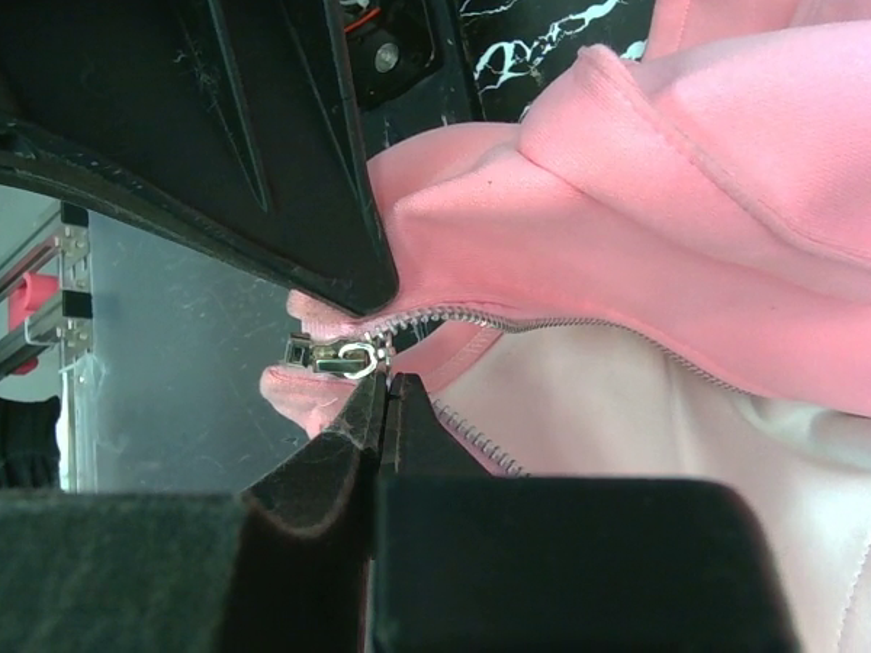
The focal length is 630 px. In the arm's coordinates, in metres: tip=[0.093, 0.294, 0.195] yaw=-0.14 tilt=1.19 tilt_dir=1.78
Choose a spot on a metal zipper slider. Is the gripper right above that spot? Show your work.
Metal zipper slider: at (352, 359)
Going straight down, the gripper lands at: (619, 402)
Gap right in the image: about -0.004 m
Gap up in the image: about 0.007 m
Image right, in the arm's axes = (cos(yaw), sin(yaw)) = (cos(-0.14), sin(-0.14)) = (0.990, -0.140)
Image up, in the arm's axes = (-sin(yaw), cos(yaw)) = (0.140, 0.990)
Move = gap right * image right + gap up * image up = -0.004 * (0.990, -0.140) + 0.007 * (0.140, 0.990) = (-0.003, 0.007) m
New position = tip + move = (0.093, 0.294) + (-0.003, 0.007) = (0.090, 0.301) m
Length of the move = sqrt((-0.003)^2 + 0.007^2) = 0.008 m
Lined up (within 0.02 m)? 0.008 < 0.02, so yes
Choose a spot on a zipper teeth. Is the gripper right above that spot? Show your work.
Zipper teeth: at (389, 327)
Going straight down, the gripper lands at: (619, 402)
Gap right in the image: about 0.003 m
Gap up in the image: about 0.014 m
Image right, in the arm's axes = (cos(yaw), sin(yaw)) = (cos(-0.14), sin(-0.14)) = (0.990, -0.140)
Image up, in the arm's axes = (-sin(yaw), cos(yaw)) = (0.140, 0.990)
Move = gap right * image right + gap up * image up = 0.003 * (0.990, -0.140) + 0.014 * (0.140, 0.990) = (0.005, 0.013) m
New position = tip + move = (0.093, 0.294) + (0.005, 0.013) = (0.098, 0.307) m
Length of the move = sqrt(0.005^2 + 0.013^2) = 0.014 m
Lined up (within 0.02 m)? 0.014 < 0.02, so yes
